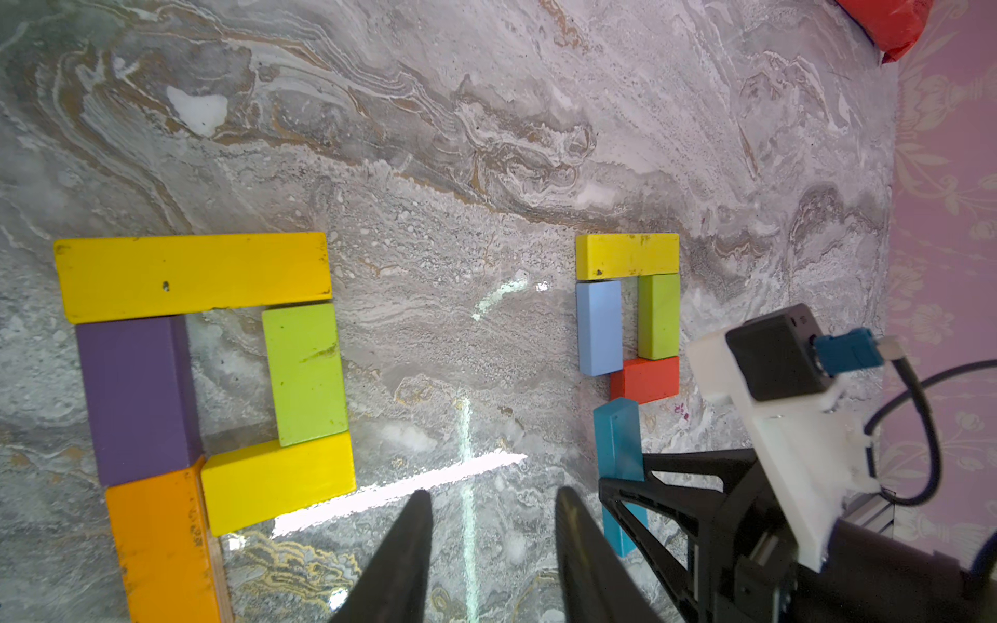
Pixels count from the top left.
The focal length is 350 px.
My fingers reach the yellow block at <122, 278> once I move 143 millimeters to the left, 37 millimeters up and 62 millimeters forward.
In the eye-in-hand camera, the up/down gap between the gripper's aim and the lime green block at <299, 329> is 6 millimeters up.
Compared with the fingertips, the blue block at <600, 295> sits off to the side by 73 millimeters to the right.
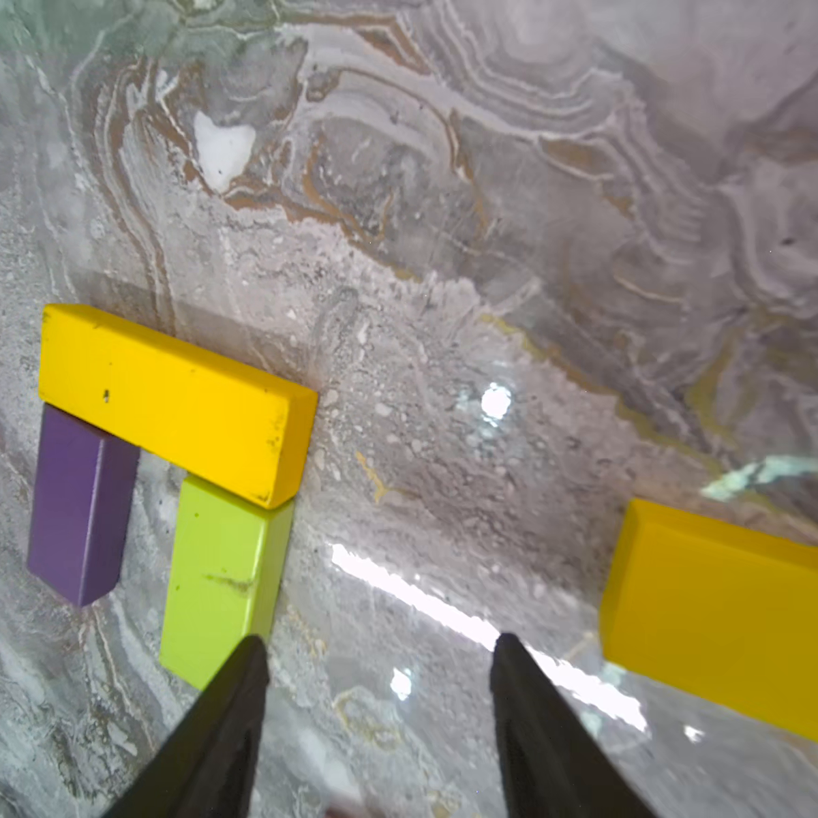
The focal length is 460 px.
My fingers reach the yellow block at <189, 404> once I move 51 millimeters to the left, 31 millimeters up and 49 millimeters forward.
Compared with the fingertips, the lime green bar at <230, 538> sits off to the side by 40 millimeters to the left.
